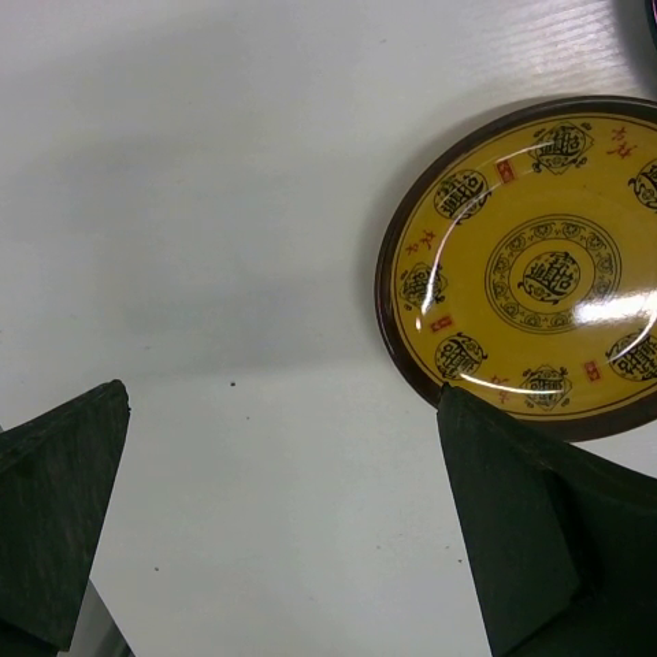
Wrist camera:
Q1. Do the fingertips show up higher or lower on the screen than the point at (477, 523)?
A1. The fingertips are higher in the picture.

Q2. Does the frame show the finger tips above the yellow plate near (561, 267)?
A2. No.

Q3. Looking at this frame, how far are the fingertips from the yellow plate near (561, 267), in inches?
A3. Measured from the fingertips, the yellow plate near (561, 267) is 5.8 in away.

